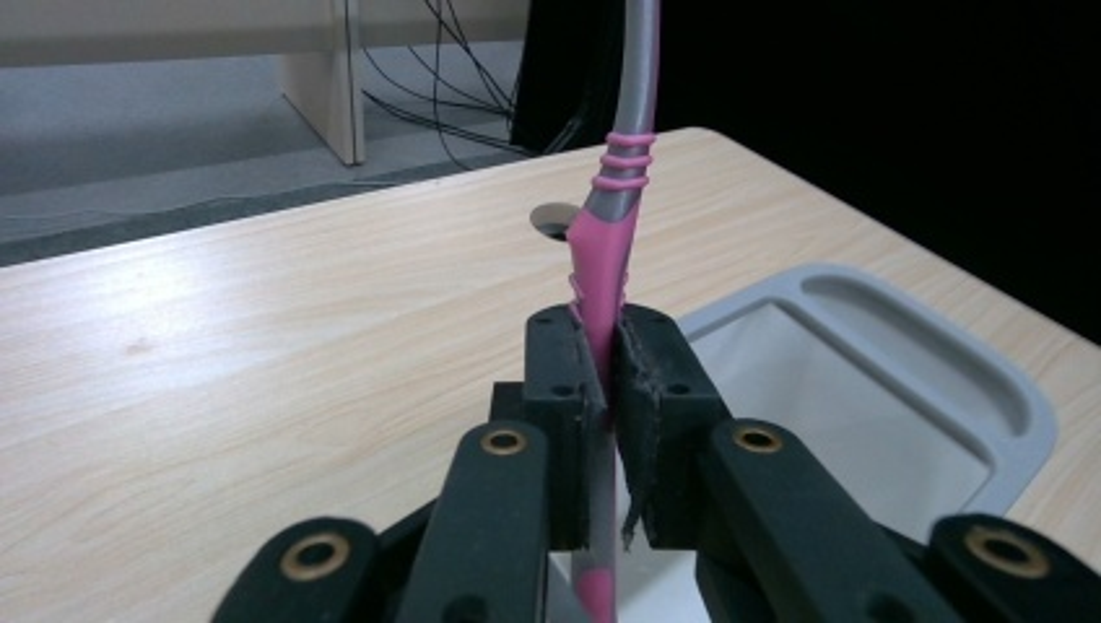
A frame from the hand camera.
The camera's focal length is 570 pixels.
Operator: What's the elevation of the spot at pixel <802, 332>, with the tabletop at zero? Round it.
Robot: 10 cm
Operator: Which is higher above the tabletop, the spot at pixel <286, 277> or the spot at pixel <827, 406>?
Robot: the spot at pixel <827, 406>
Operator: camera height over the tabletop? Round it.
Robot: 21 cm
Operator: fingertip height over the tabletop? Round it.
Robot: 13 cm
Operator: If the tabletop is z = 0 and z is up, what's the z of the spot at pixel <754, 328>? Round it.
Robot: 10 cm
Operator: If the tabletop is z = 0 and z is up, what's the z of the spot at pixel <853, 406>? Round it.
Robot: 9 cm
